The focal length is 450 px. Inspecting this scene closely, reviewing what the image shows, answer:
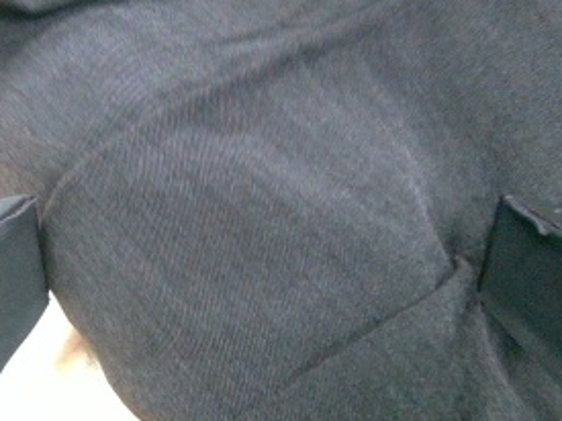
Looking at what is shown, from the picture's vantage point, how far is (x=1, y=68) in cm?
8.7

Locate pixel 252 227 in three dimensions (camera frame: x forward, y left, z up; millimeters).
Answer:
(85, 6, -3)

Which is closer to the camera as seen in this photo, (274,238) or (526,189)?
(274,238)

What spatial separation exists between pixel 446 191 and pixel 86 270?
0.078 metres

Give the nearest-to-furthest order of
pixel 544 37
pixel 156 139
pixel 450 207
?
pixel 156 139 < pixel 450 207 < pixel 544 37

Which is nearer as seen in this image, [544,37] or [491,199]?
[491,199]

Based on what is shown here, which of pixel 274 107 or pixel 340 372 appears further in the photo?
pixel 274 107

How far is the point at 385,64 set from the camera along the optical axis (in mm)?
119

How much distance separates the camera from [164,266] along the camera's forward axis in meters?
0.080

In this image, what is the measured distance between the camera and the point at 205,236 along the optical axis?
8.1cm

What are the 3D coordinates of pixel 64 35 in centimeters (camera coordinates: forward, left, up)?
(10.1, 5.2, 4.2)

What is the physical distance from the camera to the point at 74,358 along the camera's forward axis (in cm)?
10.4

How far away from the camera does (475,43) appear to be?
12.4 centimetres

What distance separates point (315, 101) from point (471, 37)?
0.048 metres

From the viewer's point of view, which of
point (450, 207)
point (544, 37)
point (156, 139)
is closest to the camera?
point (156, 139)

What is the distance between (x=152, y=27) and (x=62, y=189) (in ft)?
0.161

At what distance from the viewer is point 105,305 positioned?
80 millimetres

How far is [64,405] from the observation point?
99 millimetres

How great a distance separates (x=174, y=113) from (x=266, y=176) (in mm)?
24

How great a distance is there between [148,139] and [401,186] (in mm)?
54

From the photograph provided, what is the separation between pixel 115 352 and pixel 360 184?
0.064 m

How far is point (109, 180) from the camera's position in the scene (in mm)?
79

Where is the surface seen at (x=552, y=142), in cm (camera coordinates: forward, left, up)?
(10.8, -6.2, 1.6)
